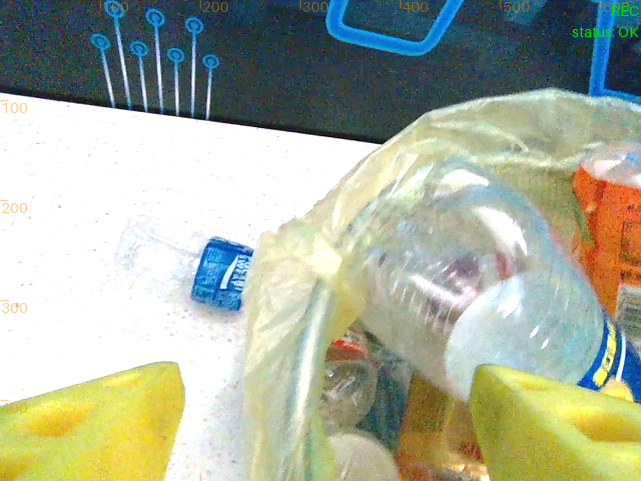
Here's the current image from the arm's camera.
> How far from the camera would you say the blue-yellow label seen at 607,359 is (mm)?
113
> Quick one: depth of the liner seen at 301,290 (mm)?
127
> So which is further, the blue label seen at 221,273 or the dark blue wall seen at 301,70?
dark blue wall
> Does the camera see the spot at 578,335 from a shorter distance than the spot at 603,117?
yes
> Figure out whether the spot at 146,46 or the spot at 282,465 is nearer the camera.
spot at 282,465
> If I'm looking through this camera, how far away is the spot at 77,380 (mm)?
331
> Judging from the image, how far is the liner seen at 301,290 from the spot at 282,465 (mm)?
50
